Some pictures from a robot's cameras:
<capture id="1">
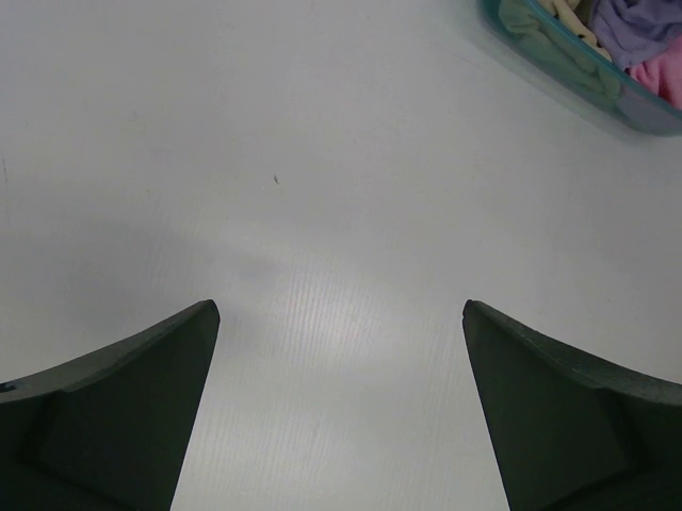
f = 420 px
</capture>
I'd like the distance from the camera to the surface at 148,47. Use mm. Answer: about 310 mm
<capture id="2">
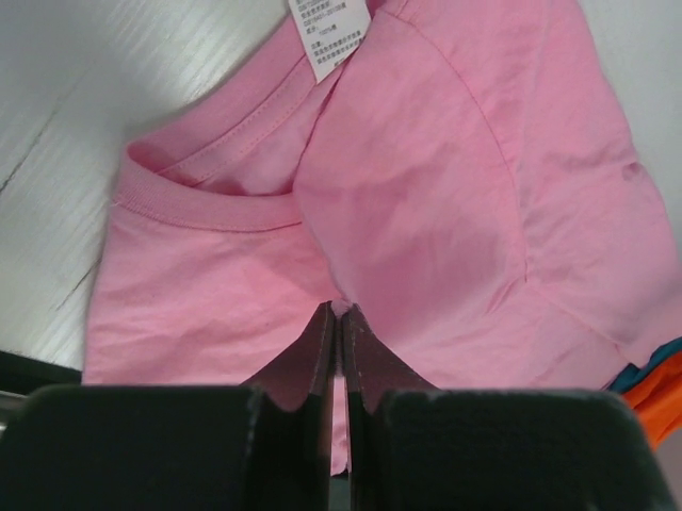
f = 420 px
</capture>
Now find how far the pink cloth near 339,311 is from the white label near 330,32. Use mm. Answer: about 113 mm
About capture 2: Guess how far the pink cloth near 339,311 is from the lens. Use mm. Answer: about 130 mm
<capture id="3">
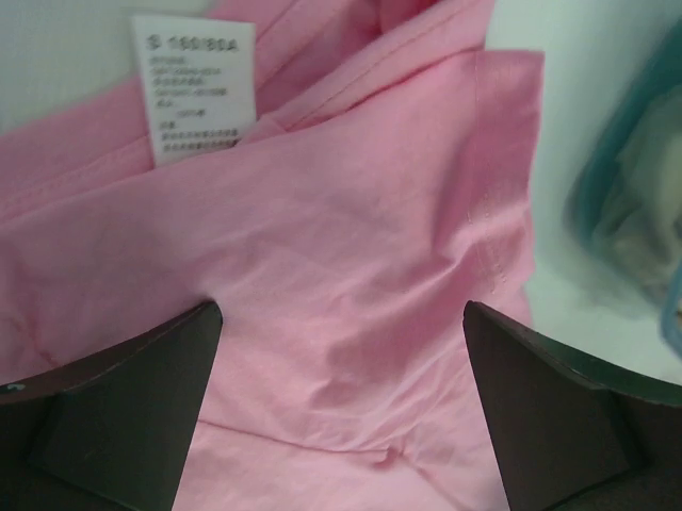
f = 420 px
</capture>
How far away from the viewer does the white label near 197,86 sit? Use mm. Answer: about 119 mm
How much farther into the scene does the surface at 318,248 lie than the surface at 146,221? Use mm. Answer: about 28 mm
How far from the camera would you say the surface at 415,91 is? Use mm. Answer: about 148 mm
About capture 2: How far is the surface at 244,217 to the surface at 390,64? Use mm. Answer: about 93 mm
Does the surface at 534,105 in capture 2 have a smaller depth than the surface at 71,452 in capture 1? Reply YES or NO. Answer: NO
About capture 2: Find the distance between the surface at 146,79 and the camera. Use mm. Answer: about 149 mm
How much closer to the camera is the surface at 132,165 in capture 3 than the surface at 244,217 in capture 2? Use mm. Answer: 69 mm
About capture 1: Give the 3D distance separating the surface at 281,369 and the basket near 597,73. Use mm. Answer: about 405 mm
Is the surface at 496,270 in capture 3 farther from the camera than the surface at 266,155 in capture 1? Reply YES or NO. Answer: NO
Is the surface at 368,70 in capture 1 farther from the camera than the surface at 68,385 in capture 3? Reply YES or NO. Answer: YES
